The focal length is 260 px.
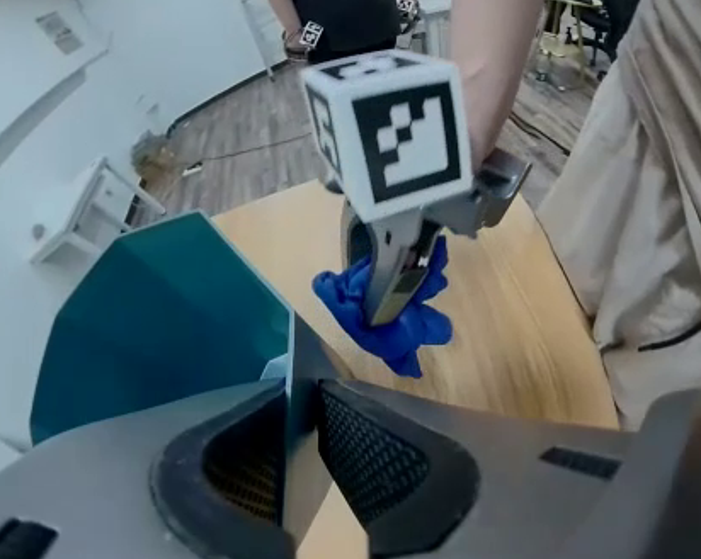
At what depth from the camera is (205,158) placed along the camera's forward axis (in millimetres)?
2165

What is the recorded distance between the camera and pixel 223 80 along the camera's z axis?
2.603 meters

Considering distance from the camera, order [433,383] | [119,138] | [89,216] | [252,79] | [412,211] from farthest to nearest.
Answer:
1. [252,79]
2. [119,138]
3. [89,216]
4. [433,383]
5. [412,211]

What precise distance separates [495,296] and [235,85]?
397.5 centimetres

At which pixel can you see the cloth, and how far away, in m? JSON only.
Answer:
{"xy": [385, 333], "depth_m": 0.225}

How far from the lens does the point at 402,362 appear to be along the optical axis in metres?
0.246

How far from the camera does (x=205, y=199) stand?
73.59 inches

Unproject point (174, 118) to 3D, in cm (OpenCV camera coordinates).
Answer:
(-252.6, -237.0, 278.7)

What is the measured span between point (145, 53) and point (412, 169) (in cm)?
417.3

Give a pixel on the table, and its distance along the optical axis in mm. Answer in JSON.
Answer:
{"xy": [509, 332], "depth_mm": 345}

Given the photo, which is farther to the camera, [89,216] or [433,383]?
[89,216]

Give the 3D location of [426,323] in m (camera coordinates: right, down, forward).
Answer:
(0.069, 0.040, 0.234)

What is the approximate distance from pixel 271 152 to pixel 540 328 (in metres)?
2.160

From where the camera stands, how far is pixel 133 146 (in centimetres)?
214.2

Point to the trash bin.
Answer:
(170, 321)

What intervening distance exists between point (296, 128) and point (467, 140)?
2.319m

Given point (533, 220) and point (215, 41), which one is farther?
point (215, 41)

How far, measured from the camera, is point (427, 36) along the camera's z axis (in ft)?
3.633

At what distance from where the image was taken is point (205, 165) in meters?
2.110

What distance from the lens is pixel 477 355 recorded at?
343 mm
